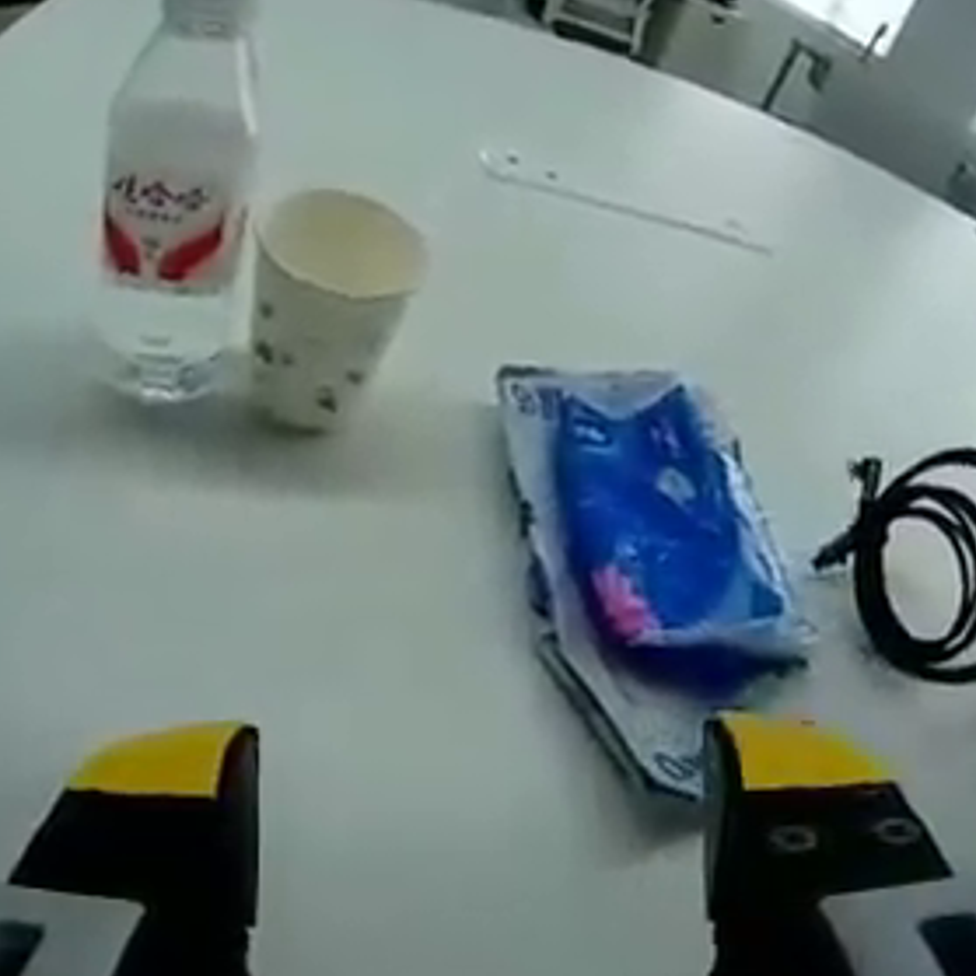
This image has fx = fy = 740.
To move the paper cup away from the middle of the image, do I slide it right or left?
Left.
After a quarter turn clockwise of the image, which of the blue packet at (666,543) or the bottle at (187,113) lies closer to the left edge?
The blue packet.
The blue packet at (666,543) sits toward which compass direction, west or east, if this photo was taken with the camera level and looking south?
West.
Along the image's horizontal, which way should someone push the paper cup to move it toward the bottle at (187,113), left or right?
Left.
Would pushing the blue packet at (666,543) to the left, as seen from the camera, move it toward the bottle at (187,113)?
Yes.
